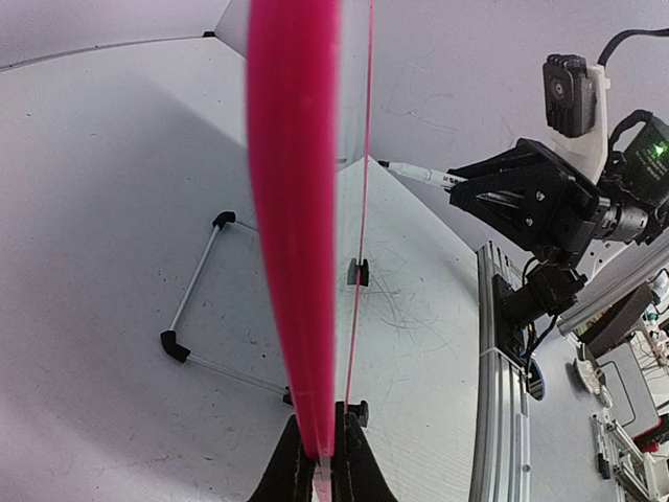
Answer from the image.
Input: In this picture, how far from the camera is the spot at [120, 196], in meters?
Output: Depth: 0.281 meters.
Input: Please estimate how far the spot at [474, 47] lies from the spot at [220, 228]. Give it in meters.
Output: Approximately 0.539 meters.
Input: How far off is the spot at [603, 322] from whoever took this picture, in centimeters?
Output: Looks like 95.4 centimeters.
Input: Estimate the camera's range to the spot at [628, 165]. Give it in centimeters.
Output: I'd estimate 21.0 centimeters.
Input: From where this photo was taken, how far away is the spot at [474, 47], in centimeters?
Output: About 53.5 centimeters.
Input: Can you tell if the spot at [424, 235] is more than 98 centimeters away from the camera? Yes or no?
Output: No.
